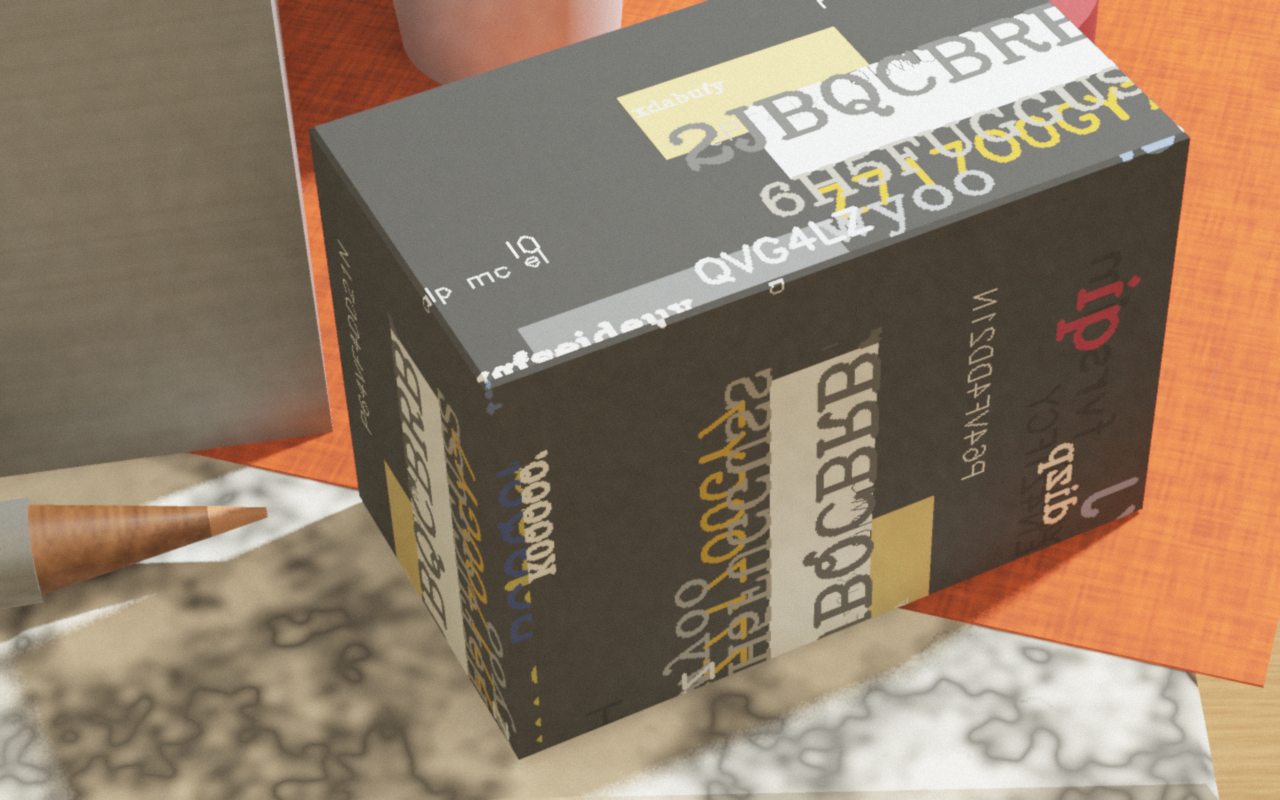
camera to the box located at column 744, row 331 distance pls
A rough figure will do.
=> About 430 mm.
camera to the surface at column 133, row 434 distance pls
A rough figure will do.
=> About 519 mm.
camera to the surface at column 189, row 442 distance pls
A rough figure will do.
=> About 523 mm.
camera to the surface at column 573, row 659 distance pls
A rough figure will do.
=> About 460 mm.
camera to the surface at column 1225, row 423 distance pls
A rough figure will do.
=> About 522 mm.
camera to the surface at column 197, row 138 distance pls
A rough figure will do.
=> About 477 mm.
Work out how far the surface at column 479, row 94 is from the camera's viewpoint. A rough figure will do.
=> About 461 mm.
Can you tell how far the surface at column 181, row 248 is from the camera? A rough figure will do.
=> About 492 mm.
